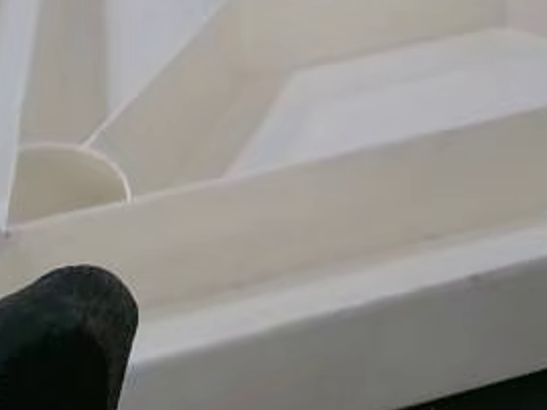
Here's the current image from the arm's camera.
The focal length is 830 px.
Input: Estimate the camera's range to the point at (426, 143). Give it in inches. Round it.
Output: ~7 inches
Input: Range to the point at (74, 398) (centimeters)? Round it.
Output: ~8 centimeters
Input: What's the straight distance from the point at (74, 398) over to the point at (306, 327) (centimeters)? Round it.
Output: ~7 centimeters
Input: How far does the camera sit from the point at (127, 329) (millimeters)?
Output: ~100 millimeters
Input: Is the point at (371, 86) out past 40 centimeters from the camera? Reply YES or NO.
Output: NO
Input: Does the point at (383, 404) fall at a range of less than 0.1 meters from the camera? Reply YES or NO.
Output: NO
